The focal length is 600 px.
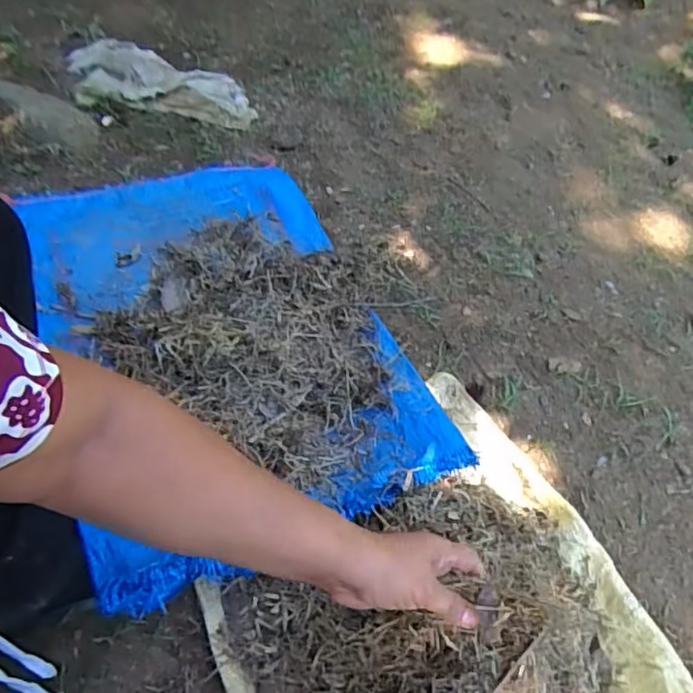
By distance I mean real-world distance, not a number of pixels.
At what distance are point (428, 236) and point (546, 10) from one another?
4.677 feet

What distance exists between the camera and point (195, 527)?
1.203 feet

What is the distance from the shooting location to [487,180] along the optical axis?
3.951ft

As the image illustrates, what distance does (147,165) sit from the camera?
1.153m

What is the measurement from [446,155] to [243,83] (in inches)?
20.94

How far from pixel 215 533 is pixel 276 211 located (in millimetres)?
791

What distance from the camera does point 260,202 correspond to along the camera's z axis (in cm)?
109.3

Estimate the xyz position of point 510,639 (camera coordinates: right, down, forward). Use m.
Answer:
(0.119, 0.213, 0.432)

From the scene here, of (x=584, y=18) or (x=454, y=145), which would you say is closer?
(x=454, y=145)

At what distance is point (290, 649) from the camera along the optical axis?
0.603 m

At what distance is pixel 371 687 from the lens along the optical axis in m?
0.537

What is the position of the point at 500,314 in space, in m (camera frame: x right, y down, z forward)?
(0.252, -0.052, 0.978)

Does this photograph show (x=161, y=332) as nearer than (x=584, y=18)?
Yes

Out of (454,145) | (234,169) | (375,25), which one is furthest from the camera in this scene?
(375,25)

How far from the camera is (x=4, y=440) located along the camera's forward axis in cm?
28.7

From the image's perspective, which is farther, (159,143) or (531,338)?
(159,143)

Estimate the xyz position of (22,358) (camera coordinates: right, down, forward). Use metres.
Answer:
(-0.162, 0.006, 0.297)

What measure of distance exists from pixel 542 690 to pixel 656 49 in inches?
75.43

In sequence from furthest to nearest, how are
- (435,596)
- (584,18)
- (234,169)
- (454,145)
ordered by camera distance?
1. (584,18)
2. (454,145)
3. (234,169)
4. (435,596)

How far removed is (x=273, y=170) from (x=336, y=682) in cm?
88.4

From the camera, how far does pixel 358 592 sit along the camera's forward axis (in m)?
0.423

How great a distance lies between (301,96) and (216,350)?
33.60 inches

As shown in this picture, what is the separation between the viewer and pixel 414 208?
1.136 meters
